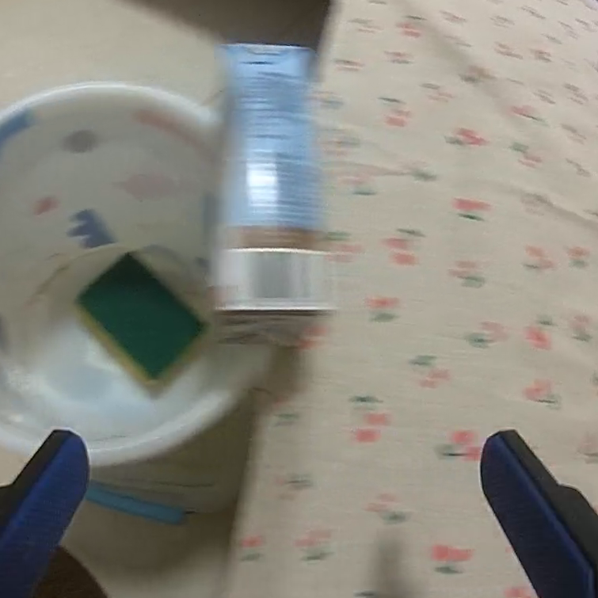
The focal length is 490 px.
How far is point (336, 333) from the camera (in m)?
0.197
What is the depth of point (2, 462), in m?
0.427
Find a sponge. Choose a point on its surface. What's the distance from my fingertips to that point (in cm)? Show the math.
Where the fingertips would meet: pixel (282, 429), depth ≈ 13.1 cm
Sponge: pixel (133, 313), depth ≈ 34.3 cm
Forward = object depth - fingertip depth = 34.3 - 13.1 = 21.2 cm
Right of the fingertips ≈ -10.9 cm
Down from the fingertips ≈ -2.7 cm
Distance = √(forward² + right² + down²) = √(21.2² + (-10.9)² + (-2.7)²) = 24.0 cm
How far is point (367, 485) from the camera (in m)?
0.177
